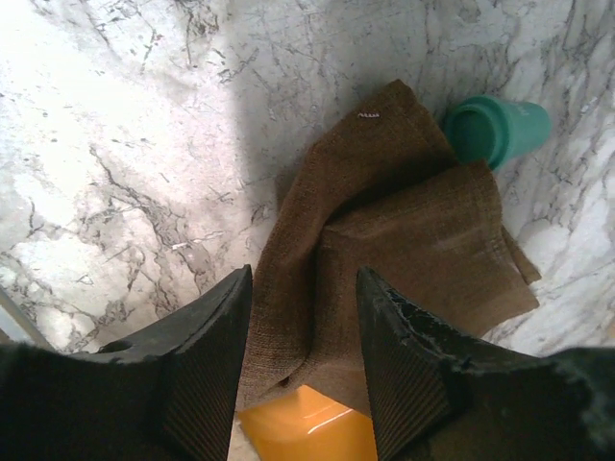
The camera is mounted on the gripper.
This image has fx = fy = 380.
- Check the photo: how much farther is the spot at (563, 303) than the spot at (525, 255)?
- About 79 mm further away.
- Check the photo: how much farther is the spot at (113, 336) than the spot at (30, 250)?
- About 51 mm further away.
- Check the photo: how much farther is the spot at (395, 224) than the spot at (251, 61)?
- About 43 mm further away.
